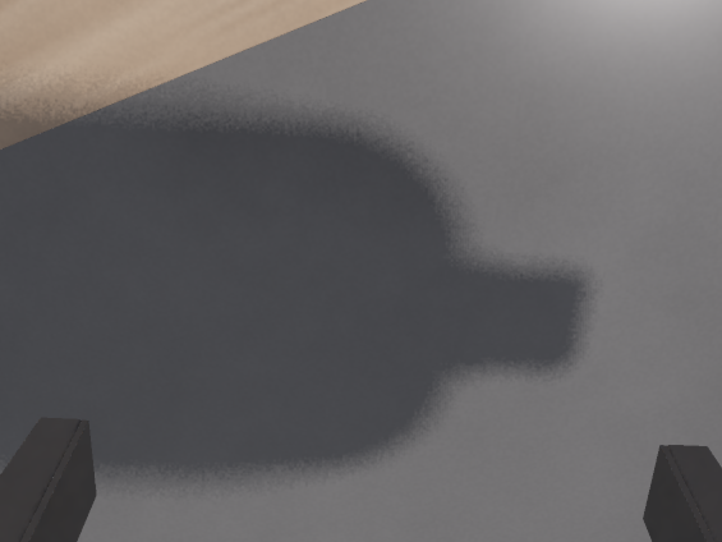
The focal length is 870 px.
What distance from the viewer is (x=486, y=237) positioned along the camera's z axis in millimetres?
131

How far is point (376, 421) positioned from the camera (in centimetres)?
14.8

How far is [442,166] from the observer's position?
126mm

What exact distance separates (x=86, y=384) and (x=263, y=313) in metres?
0.03

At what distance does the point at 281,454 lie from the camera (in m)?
0.15

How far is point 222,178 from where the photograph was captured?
12.7 cm

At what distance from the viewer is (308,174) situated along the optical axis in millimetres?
127

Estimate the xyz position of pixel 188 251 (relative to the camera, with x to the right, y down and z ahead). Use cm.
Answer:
(-2.6, -0.3, 13.3)

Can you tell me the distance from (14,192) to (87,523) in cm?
6.6

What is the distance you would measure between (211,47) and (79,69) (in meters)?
0.02

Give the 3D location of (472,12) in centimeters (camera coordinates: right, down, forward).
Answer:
(1.5, -3.5, 11.5)

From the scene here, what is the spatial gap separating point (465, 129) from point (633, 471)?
0.07 m

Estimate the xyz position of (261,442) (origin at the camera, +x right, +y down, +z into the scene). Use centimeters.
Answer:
(-1.7, 3.0, 15.1)

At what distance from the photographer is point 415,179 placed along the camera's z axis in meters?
0.13

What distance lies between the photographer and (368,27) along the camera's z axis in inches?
4.59

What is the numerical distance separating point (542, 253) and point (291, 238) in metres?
0.04

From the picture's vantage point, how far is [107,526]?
0.16 m
